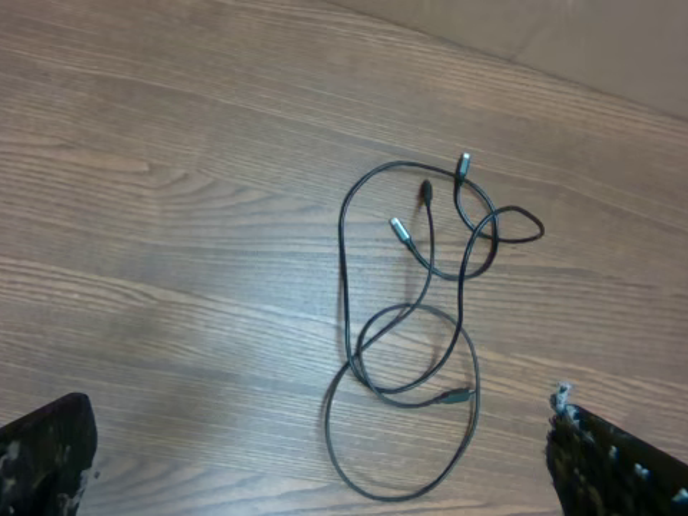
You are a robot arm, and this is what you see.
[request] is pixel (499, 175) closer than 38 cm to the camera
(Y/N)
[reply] N
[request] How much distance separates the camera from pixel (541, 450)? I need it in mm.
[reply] 536 mm
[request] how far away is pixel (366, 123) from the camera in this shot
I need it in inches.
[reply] 21.7 in
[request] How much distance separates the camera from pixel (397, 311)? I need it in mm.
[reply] 520 mm
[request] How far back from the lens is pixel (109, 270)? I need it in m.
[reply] 0.448 m
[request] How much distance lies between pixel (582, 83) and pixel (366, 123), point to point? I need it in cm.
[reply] 32.6 cm
